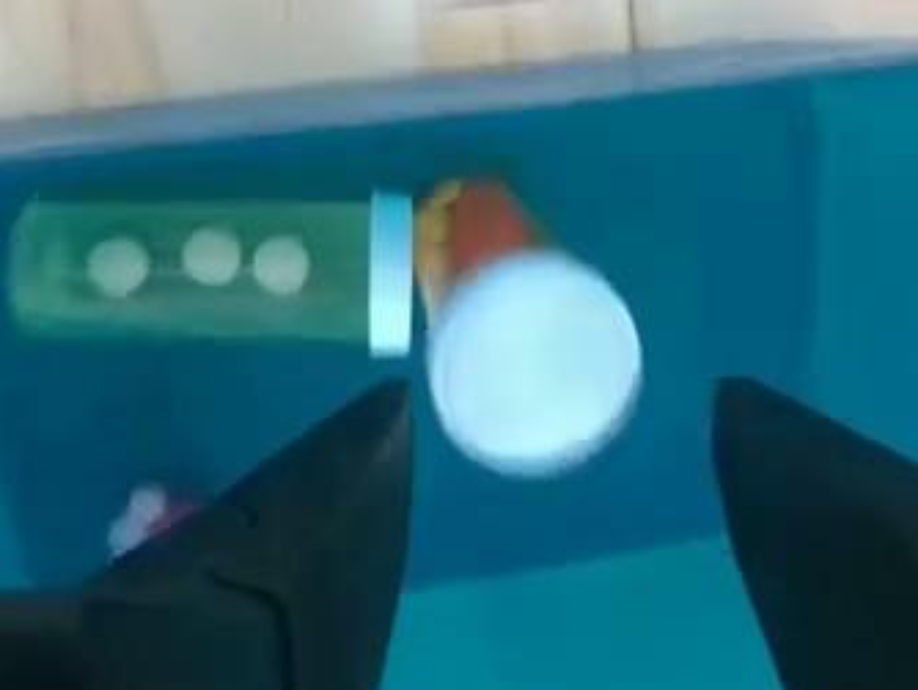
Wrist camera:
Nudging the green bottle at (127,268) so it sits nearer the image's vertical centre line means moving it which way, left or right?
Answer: right
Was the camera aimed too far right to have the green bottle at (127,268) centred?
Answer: yes
